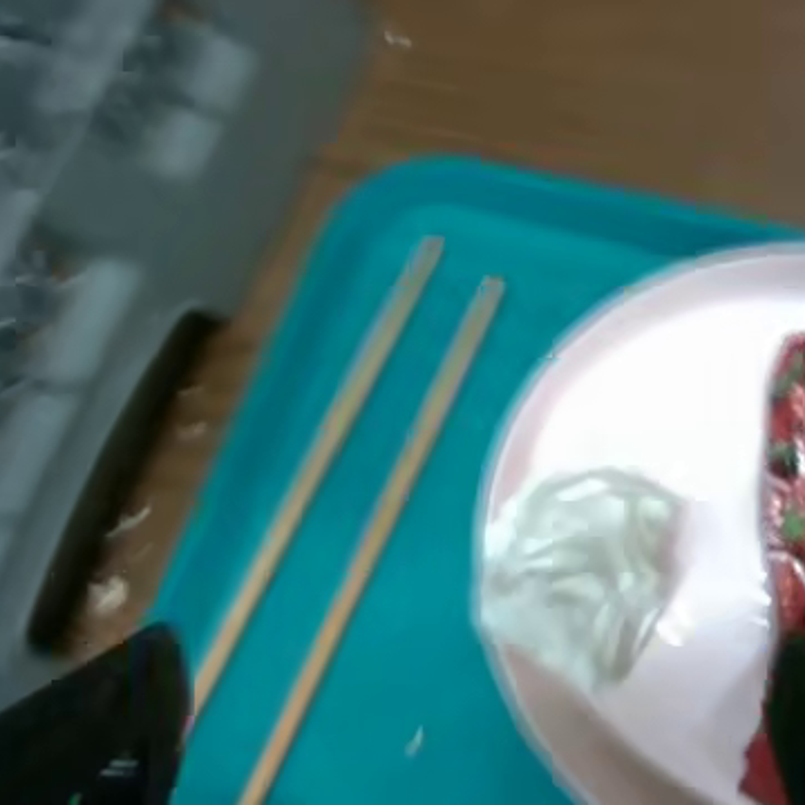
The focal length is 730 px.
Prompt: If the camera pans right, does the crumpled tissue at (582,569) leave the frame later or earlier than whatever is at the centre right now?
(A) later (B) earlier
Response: (A) later

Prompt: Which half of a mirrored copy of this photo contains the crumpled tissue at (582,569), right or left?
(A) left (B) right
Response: (A) left

